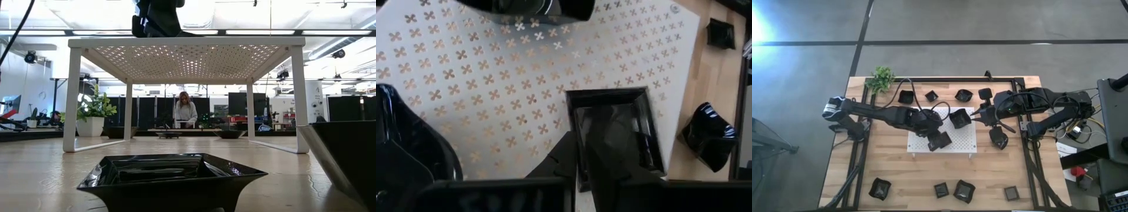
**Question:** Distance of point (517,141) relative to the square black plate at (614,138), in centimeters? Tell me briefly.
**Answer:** It comes to 6.7 cm.

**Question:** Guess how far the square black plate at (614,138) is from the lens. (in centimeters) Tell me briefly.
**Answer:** About 13.3 cm from the camera.

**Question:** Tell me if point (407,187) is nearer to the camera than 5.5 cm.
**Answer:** nope

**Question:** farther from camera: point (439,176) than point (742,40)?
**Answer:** nope

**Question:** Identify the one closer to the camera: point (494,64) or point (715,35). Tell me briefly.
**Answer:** Point (494,64), by the look of it.

